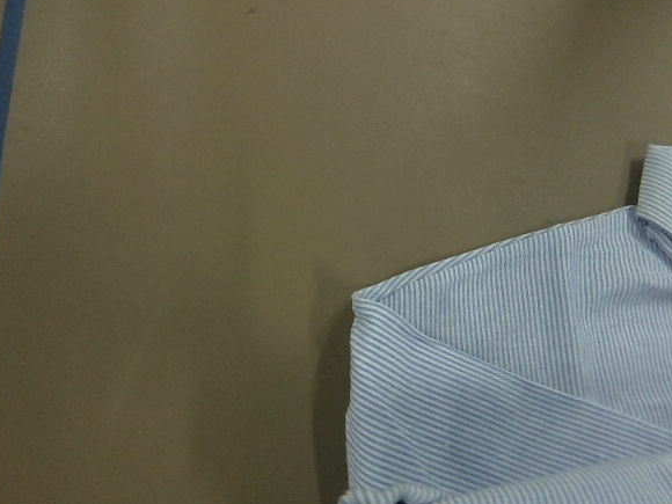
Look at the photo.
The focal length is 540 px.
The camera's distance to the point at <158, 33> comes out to 279 mm.
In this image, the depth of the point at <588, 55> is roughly 310 mm.
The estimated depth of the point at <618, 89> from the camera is 306 mm.
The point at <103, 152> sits 258 mm from the camera.
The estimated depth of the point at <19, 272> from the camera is 239 mm.
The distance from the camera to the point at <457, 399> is 237 mm.
